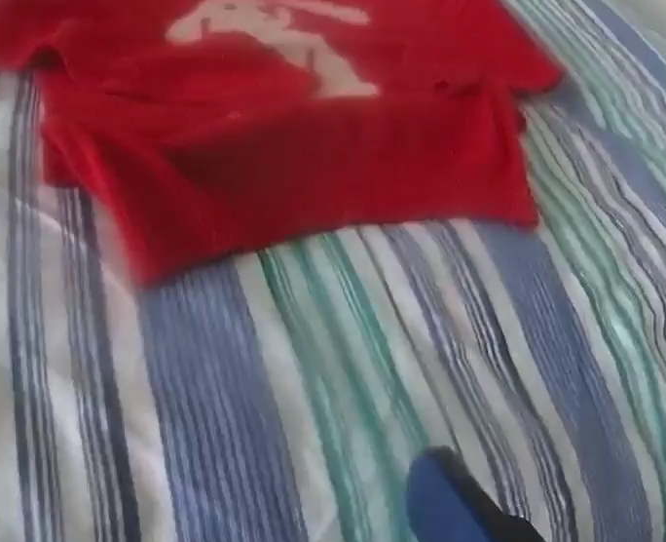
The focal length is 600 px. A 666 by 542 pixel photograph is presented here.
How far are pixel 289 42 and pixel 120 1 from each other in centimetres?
15.8

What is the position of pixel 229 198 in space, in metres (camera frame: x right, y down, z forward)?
(-0.055, -0.039, 0.317)

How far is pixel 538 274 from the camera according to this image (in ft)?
1.147

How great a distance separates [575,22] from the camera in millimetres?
641

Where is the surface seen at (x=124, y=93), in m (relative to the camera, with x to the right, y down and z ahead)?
(-0.141, -0.126, 0.390)

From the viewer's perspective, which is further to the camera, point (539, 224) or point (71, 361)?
point (539, 224)

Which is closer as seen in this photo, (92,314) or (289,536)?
(289,536)

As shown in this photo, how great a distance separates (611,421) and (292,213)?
0.691 feet

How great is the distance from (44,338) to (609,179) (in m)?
0.413

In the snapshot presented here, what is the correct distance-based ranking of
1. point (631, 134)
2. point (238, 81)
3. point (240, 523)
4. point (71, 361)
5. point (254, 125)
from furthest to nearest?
1. point (631, 134)
2. point (238, 81)
3. point (254, 125)
4. point (71, 361)
5. point (240, 523)

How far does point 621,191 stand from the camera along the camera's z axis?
43.2 cm

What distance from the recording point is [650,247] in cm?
39.5

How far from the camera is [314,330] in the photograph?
0.295 metres

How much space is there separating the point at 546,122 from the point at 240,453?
37.7 centimetres

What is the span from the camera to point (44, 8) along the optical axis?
424 millimetres

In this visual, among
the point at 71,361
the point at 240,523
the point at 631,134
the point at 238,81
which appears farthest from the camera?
the point at 631,134

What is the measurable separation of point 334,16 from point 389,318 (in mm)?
333

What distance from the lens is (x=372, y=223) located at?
352 millimetres

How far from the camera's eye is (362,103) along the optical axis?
15.95 inches

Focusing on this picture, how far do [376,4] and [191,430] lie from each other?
1.497 ft

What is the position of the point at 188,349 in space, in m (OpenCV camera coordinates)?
(-0.067, 0.037, 0.273)

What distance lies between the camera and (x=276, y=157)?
340 mm

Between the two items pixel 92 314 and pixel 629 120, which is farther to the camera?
pixel 629 120
